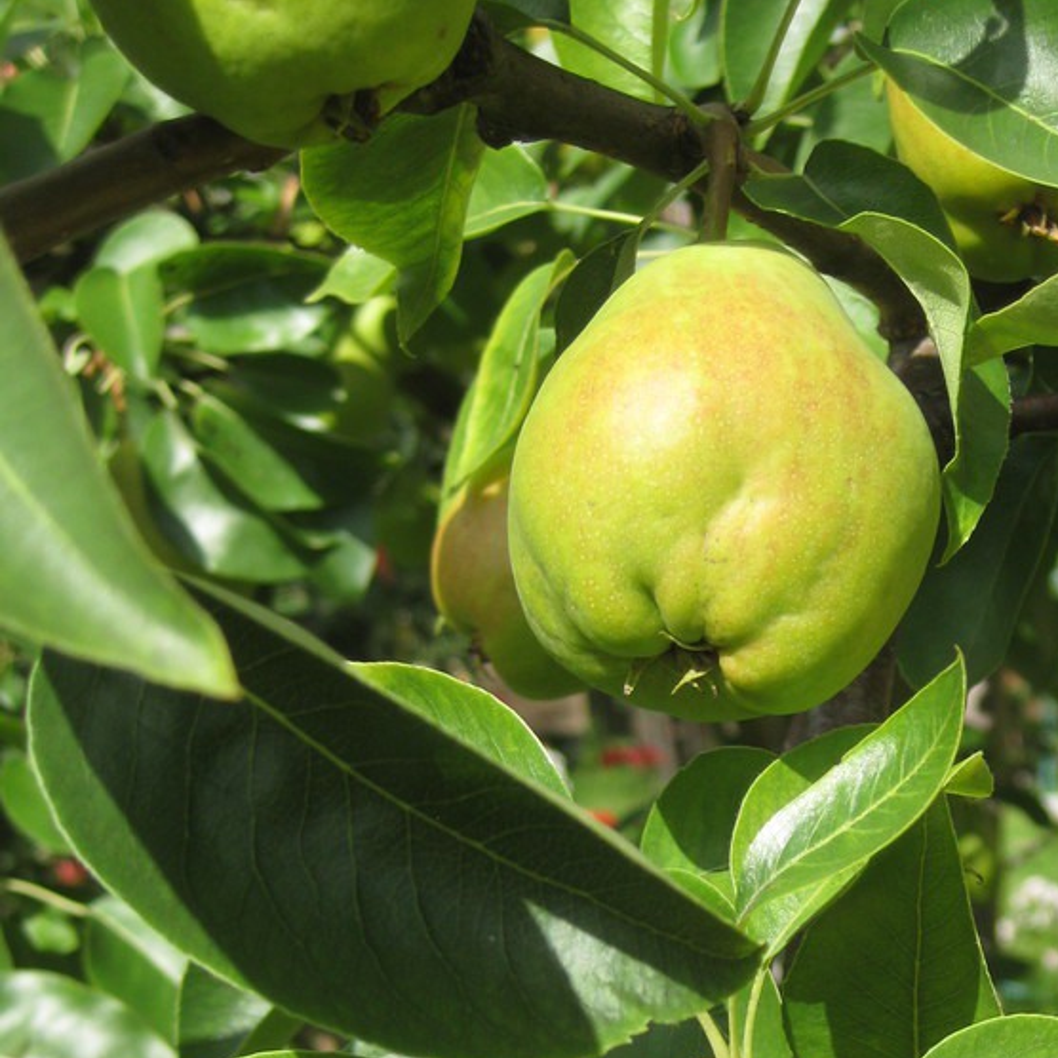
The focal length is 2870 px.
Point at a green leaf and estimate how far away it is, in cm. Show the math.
Location: (339, 843)
Edge pixels: (31, 714), (722, 994)
Size in pixels = sqrt((722 - 31)^2 + (994 - 714)^2) = 746 px
True size: about 10.8 cm
Distance from the camera = focal length * true size / size in pixels = 2870 * 10.8 / 746 = 41.5 cm
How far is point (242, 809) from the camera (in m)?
0.42
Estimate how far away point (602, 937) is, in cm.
41.8
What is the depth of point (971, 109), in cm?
50.9
